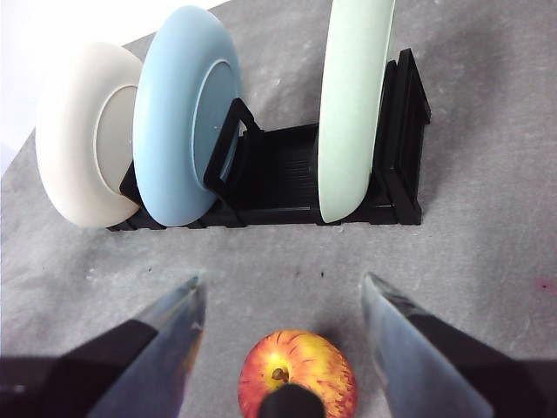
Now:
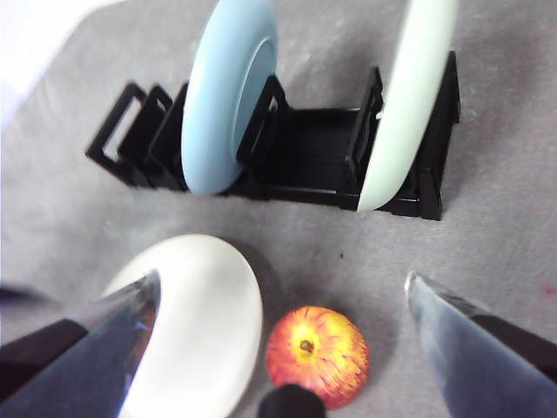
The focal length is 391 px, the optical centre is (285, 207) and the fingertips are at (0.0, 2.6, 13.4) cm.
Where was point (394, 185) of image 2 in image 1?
[356, 188]
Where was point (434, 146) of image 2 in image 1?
[397, 144]
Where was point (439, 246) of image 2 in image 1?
[422, 252]
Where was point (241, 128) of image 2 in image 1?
[205, 153]
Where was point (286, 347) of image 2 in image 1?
[258, 378]
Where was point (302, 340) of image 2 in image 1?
[274, 369]
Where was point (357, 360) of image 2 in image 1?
[336, 385]
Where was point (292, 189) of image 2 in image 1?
[267, 210]
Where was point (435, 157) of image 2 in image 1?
[399, 156]
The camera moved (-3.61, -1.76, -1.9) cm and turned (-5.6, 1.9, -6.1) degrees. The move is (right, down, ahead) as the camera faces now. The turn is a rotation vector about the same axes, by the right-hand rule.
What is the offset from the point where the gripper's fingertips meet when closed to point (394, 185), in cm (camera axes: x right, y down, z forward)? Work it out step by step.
Match in image 1: (356, 188)
Lens distortion: small
Corrected for the turn = (356, 188) rotated by (5.6, -1.9, 6.1) degrees = (347, 157)
Disparity in x = 347 - 394 = -47 px
Pixels from centre = 347 - 285 = 62 px
Depth = (focal length * move right - pixels from centre * move ahead) / disparity = (391 * (-3.61) - 62 * (-1.9)) / (-47) = (-1411.51 - (-117.8)) / (-47) = -1293.71 / (-47) = 27.5 cm
Right of the camera = (x - centre x) * depth / focal length = (394 - 285) * 27.5 / 391 = 7.7 cm
Down from the camera = (y - centre y) * depth / focal length = (185 - 207) * 27.5 / 391 = -1.5 cm
Offset = (right, down, depth) - fingertips = (7.7, -1.5, 27.5) - (0.0, 2.6, 13.4) = (7.7, -4.1, 14.1) cm
Would the fingertips close on that exact spot? no
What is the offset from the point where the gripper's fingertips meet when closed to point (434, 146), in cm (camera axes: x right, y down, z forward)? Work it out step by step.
Match in image 1: (397, 144)
Lens distortion: small
Corrected for the turn = (397, 144) rotated by (5.6, -1.9, 6.1) degrees = (393, 117)
Disparity in x = 393 - 434 = -41 px
Pixels from centre = 393 - 285 = 108 px
Depth = (focal length * move right - pixels from centre * move ahead) / disparity = (391 * (-3.61) - 108 * (-1.9)) / (-41) = (-1411.51 - (-205.2)) / (-41) = -1206.31 / (-41) = 29.4 cm
Right of the camera = (x - centre x) * depth / focal length = (434 - 285) * 29.4 / 391 = 11.2 cm
Down from the camera = (y - centre y) * depth / focal length = (146 - 207) * 29.4 / 391 = -4.6 cm
Offset = (right, down, depth) - fingertips = (11.2, -4.6, 29.4) - (0.0, 2.6, 13.4) = (11.2, -7.2, 16.0) cm
Would the fingertips close on that exact spot? no
